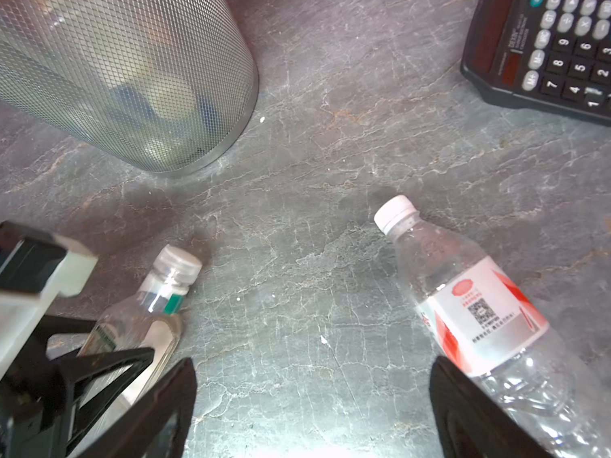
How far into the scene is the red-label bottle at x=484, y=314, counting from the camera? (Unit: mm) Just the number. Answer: 168
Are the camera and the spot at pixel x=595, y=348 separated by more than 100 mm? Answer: yep
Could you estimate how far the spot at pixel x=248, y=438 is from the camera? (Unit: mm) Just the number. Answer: 247
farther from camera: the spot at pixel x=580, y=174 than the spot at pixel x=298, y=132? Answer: nope
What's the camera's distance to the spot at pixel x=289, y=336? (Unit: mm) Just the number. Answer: 259
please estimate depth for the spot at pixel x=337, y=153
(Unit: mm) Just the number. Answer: 294
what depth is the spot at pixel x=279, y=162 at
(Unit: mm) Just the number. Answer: 312
